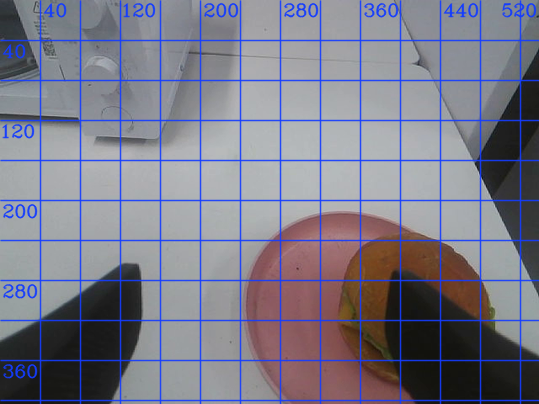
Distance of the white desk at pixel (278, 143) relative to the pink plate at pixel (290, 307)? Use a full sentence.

The pink plate at pixel (290, 307) and the white desk at pixel (278, 143) are 24.0 centimeters apart.

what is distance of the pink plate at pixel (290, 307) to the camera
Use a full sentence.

The pink plate at pixel (290, 307) appears at a camera distance of 36.9 centimeters.

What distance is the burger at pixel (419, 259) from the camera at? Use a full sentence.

The distance from the camera to the burger at pixel (419, 259) is 30.1 centimeters.

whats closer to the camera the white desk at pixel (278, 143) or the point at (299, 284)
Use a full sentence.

In the comparison between the white desk at pixel (278, 143) and the point at (299, 284), the closer to the camera is the point at (299, 284).

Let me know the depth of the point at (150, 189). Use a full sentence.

The point at (150, 189) lies at roughly 48.1 centimeters from the camera.

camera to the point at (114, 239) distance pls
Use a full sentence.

From where the picture was taken, the point at (114, 239) is about 43.0 centimeters away.

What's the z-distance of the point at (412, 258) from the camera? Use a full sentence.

The camera sees the point at (412, 258) at a depth of 30.3 centimeters.

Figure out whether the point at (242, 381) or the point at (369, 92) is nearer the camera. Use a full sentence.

Between the point at (369, 92) and the point at (242, 381), the one closer to the camera is the point at (242, 381).

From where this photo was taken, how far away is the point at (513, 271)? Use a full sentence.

Seen from the camera, the point at (513, 271) lies at a depth of 41.9 centimeters.

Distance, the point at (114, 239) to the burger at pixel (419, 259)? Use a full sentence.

Measured in 3D, the distance from the point at (114, 239) to the burger at pixel (419, 259) is 29.5 centimeters.

